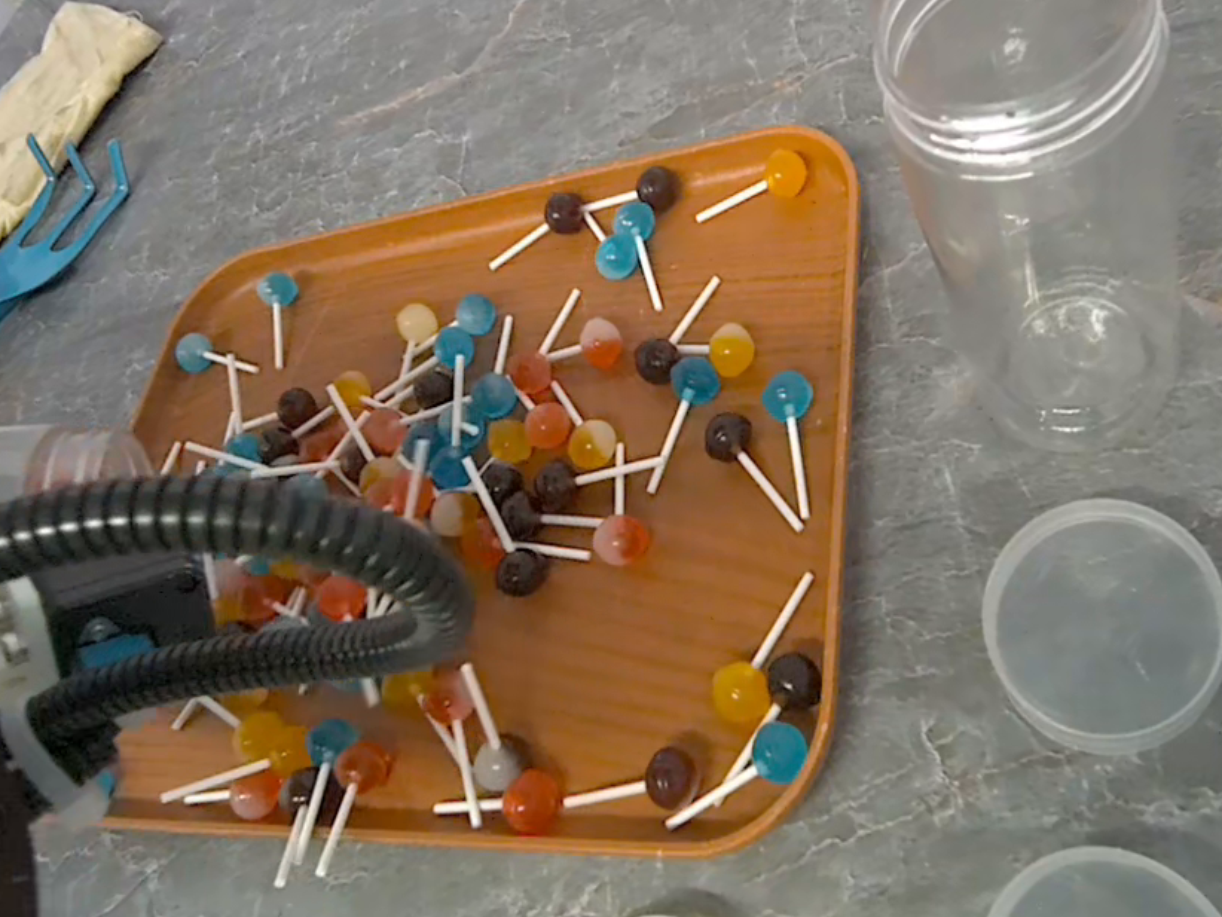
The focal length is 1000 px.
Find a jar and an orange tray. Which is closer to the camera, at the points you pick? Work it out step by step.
Jar: at (1022, 20), depth ≈ 18.9 cm
Orange tray: at (605, 651), depth ≈ 29.1 cm
Depths: 18.9 < 29.1
Closer to the camera: jar
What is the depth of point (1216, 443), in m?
0.255
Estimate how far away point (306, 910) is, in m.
0.293
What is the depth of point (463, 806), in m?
0.283
